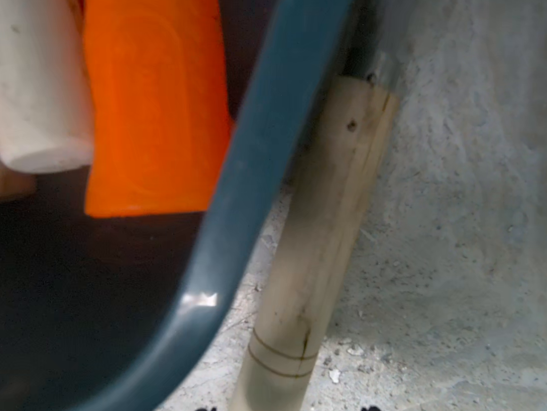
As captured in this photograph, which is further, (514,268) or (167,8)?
(514,268)

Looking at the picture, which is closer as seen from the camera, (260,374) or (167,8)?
(167,8)

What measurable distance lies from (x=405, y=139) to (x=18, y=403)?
116 mm

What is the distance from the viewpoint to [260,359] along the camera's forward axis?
103 mm

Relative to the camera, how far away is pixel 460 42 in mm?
106

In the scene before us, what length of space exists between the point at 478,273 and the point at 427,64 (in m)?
0.067

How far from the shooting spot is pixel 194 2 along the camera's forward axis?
7.7 cm

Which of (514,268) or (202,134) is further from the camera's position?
(514,268)

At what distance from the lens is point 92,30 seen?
0.254 feet

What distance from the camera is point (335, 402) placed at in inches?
4.98

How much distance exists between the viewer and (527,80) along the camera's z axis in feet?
0.347

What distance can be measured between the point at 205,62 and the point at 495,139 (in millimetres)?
92

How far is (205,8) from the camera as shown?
79 mm

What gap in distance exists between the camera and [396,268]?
0.117 metres

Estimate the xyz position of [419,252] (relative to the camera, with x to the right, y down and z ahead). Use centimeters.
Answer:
(5.1, 1.6, 11.6)

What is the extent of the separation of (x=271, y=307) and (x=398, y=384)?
0.062 meters

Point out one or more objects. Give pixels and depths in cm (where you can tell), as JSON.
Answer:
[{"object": "storage tray", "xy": [263, 154]}, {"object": "loose sickle", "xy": [311, 258], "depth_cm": 9.8}]

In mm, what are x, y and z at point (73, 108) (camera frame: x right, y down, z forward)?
(-44, -20, 77)
